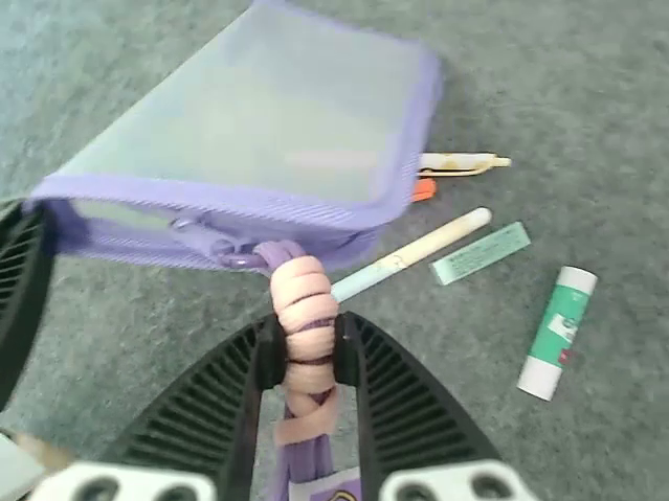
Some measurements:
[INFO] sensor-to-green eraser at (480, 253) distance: 12.1 inches
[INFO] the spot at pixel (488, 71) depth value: 12.4 inches
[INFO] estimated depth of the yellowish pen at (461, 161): 12.1 inches
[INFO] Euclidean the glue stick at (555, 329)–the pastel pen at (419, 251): 3.7 inches
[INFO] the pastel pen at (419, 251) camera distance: 12.1 inches
